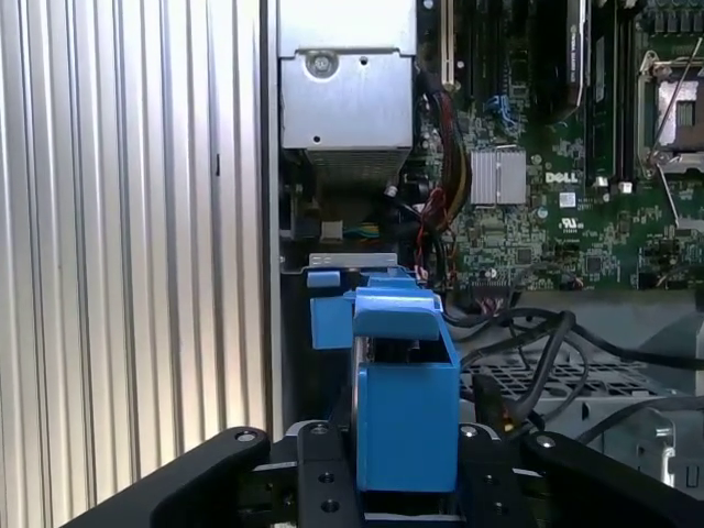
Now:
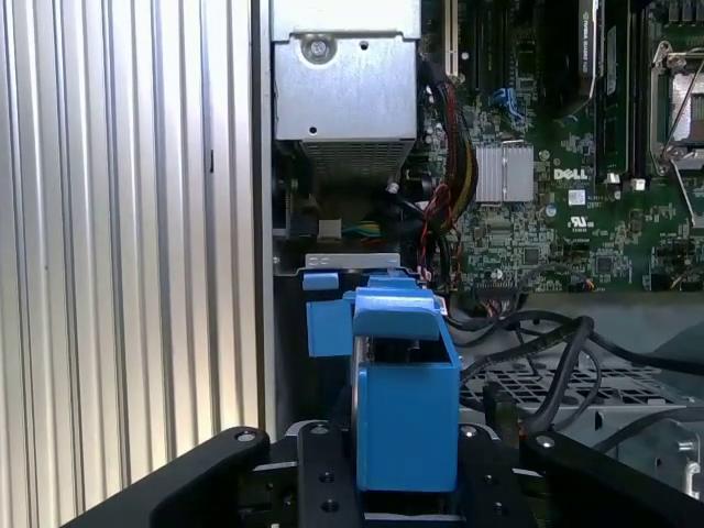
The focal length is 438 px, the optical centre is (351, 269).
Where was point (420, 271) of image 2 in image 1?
[417, 270]
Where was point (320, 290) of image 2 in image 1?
[323, 288]
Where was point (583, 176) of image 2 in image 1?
[573, 179]
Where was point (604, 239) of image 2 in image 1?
[593, 239]
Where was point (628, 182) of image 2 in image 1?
[616, 185]
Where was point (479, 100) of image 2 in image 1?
[473, 107]
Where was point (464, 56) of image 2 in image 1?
[460, 65]
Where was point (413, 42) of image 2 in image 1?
[409, 58]
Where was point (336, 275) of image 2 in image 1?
[337, 273]
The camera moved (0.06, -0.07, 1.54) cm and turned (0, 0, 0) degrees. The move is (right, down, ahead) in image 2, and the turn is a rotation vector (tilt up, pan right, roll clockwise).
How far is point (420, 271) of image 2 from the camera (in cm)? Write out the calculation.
Match in image 1: (417, 270)
Lens distortion: small
With the camera's turn undone = (417, 270) rotated by (0, 0, 0) degrees = (417, 270)
Shift in x = 417 - 420 = -3 px, too small to triangulate
Estimated depth ≈ 32.3 cm
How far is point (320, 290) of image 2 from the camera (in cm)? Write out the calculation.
Match in image 1: (323, 288)
Lens distortion: small
With the camera's turn undone = (323, 288) rotated by (0, 0, 0) degrees = (323, 288)
Shift in x = 323 - 320 = 3 px, too small to triangulate
Estimated depth ≈ 20.4 cm
